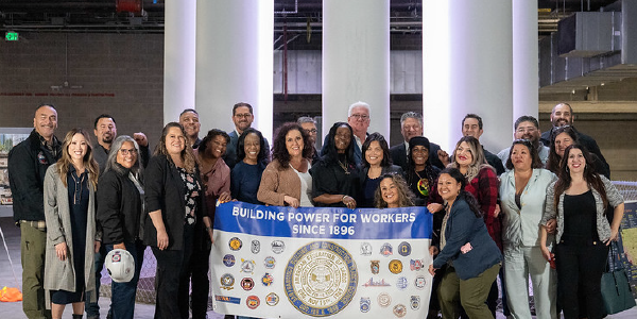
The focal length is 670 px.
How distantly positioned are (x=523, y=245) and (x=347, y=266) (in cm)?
143

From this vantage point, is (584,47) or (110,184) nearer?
(110,184)

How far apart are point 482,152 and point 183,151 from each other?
240 cm

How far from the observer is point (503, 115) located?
25.0ft

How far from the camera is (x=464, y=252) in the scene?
5.06m

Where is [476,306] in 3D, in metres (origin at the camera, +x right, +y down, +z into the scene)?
(1.19, 1.11, 5.10)

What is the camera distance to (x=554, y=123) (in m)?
6.51

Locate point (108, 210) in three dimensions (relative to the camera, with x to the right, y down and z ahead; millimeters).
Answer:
(-1629, 392, 5230)

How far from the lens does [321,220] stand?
214 inches

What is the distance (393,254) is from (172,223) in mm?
1762

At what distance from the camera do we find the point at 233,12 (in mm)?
8102

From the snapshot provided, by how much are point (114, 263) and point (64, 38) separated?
17583 millimetres

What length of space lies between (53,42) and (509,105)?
17.1 metres

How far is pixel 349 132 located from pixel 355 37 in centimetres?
210

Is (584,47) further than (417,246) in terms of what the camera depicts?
Yes

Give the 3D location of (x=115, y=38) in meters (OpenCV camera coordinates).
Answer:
(-6.30, -3.73, 20.86)

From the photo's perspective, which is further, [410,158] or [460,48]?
[460,48]

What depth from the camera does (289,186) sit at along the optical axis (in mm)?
5488

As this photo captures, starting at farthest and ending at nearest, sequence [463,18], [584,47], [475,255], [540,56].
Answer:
[540,56], [584,47], [463,18], [475,255]

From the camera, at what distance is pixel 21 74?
20.8m

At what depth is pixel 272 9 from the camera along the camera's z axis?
9062 millimetres

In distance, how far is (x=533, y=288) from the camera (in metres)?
5.54

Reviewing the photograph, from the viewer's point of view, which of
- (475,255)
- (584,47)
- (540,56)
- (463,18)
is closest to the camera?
(475,255)
